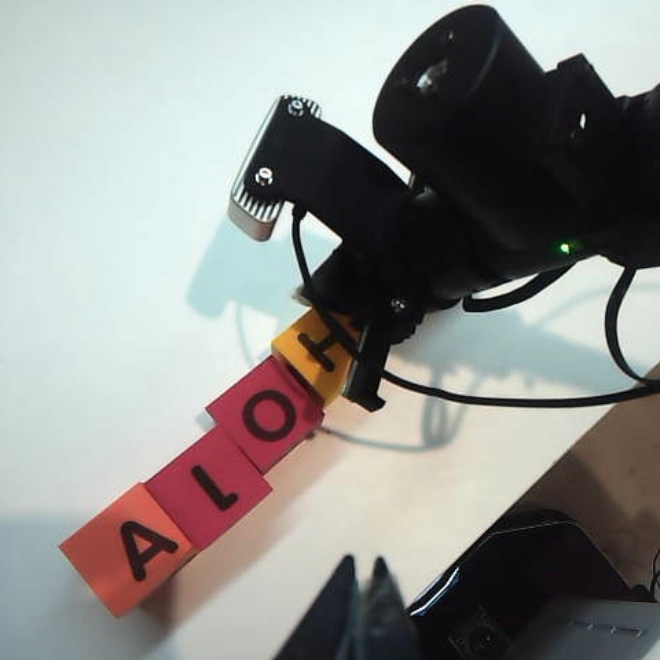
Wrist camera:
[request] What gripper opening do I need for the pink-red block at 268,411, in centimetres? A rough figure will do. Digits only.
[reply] 5
